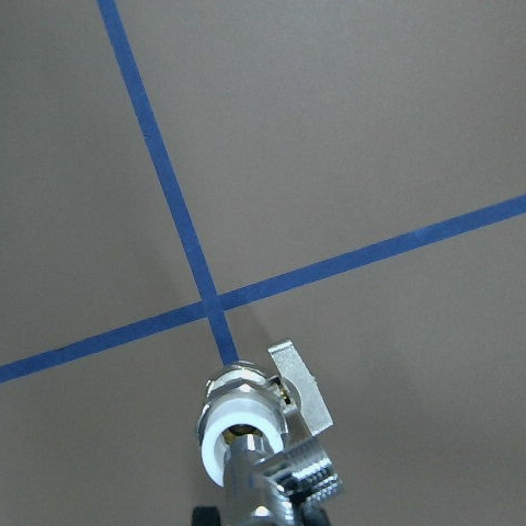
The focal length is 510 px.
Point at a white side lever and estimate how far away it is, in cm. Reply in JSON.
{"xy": [300, 386], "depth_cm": 24.6}
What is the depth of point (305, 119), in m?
0.289
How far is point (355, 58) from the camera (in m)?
0.286
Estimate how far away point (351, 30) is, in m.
0.286
